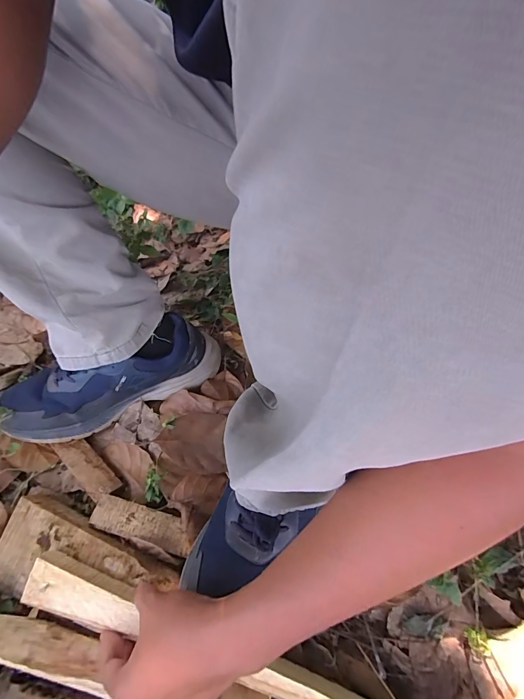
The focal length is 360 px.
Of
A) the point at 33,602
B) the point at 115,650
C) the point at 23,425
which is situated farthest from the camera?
the point at 23,425

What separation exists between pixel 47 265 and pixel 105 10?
252 mm

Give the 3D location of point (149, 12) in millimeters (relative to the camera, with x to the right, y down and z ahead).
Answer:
(-109, -326, 350)

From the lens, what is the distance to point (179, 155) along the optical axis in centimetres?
37.4

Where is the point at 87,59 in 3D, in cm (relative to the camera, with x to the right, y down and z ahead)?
(-15.8, -26.3, 32.8)

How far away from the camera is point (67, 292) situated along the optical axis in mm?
418

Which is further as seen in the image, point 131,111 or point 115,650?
point 131,111

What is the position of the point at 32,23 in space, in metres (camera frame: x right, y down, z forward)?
(-0.150, -0.213, 0.236)

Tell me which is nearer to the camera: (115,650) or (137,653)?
(137,653)

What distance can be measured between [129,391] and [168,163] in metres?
0.278

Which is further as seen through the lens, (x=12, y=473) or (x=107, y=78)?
(x=12, y=473)

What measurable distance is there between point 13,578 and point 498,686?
489mm

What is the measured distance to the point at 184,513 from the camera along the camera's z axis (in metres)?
0.404

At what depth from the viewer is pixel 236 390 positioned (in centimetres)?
52.5

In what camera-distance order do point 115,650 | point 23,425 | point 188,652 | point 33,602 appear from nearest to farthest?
point 188,652 < point 115,650 < point 33,602 < point 23,425

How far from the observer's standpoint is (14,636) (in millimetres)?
344

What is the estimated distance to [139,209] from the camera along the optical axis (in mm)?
749

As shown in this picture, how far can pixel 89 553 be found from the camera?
1.242ft

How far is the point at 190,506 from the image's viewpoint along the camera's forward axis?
409mm

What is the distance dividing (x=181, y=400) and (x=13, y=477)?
0.219 metres

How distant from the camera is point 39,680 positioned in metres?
0.338

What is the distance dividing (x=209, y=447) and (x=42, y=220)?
311mm

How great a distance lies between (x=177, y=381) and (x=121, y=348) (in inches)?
3.76
